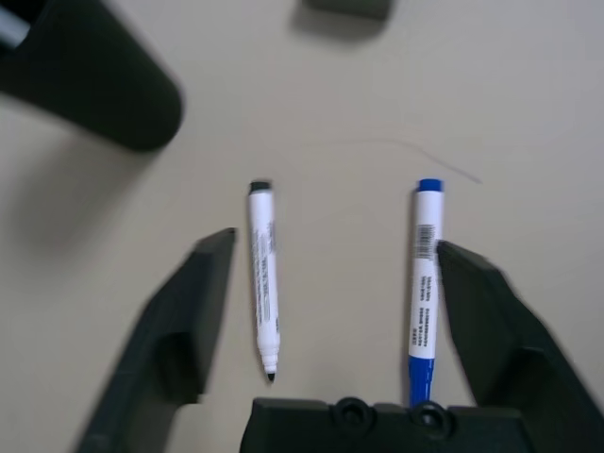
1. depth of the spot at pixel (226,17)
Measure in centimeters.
~25.7 cm
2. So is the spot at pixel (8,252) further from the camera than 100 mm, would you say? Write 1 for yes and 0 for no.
1
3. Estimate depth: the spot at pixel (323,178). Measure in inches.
~9.1 in
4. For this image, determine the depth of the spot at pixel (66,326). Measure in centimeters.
~24.3 cm
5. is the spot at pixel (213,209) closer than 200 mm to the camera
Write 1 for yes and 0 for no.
0
